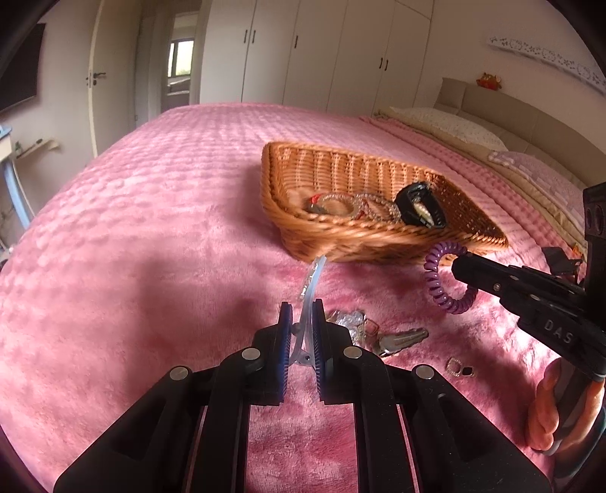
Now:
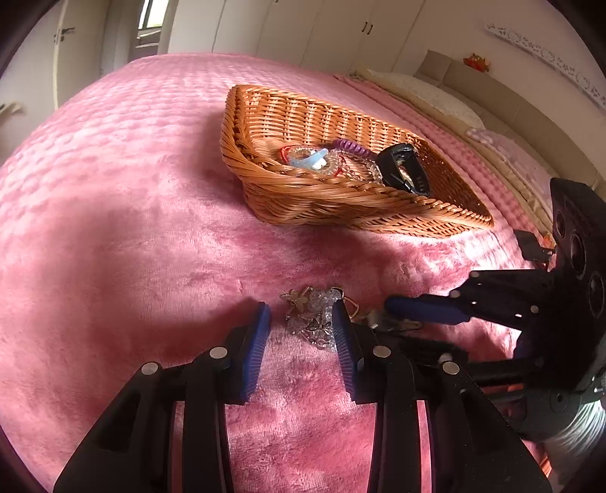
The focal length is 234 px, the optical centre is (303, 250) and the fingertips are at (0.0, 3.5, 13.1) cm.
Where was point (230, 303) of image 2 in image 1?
[270, 321]
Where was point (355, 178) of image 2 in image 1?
[375, 219]
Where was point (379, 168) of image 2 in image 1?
[398, 207]
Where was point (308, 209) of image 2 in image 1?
[334, 248]
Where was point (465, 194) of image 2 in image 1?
[481, 220]
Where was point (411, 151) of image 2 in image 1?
[425, 189]
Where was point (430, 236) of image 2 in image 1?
[448, 264]
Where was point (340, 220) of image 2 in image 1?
[362, 256]
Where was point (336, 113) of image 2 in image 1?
[358, 161]
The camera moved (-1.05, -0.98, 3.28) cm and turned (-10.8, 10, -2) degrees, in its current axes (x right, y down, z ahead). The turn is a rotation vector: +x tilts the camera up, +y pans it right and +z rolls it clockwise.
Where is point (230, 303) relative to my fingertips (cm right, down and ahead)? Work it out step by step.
Match in image 1: (270, 321)
Lens distortion: small
Corrected for the turn = (270, 321) rotated by (10.8, -10, 2) degrees = (227, 275)
Shift in y = 275 − 303 = -28 px
Pixels from centre = 275 − 250 = 25 px
Depth = (focal length × move down − pixels from centre × move ahead) / shift = (234 × (-0.98) − 25 × 3.28) / (-28) = (-229.32 − 82) / (-28) = -311.32 / (-28) = 11.1 cm
Right of the camera ≈ -3.6 cm
Down from the camera ≈ 2.6 cm
Offset = (right, down, depth) − fingertips = (-3.6, 2.6, 11.1) − (0.0, 3.5, 13.1) = (-3.6, -0.9, -2.0) cm
If I closed now, would that point be between the fingertips? maybe
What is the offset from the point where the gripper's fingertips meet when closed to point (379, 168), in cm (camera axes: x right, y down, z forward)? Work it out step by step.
Match in image 1: (398, 207)
Lens distortion: small
Corrected for the turn = (398, 207) rotated by (10.8, -10, 2) degrees = (359, 166)
Shift in x = 359 − 379 = -20 px
Pixels from centre = 359 − 303 = 56 px
Depth = (focal length × move right − pixels from centre × move ahead) / shift = (234 × (-1.05) − 56 × 3.28) / (-20) = (-245.7 − 183.68) / (-20) = -429.38 / (-20) = 21.5 cm
Right of the camera ≈ 7.6 cm
Down from the camera ≈ -8.3 cm
Offset = (right, down, depth) − fingertips = (7.6, -8.3, 21.5) − (0.0, 3.5, 13.1) = (7.6, -11.8, 8.4) cm
If I closed now, would that point be between the fingertips? no
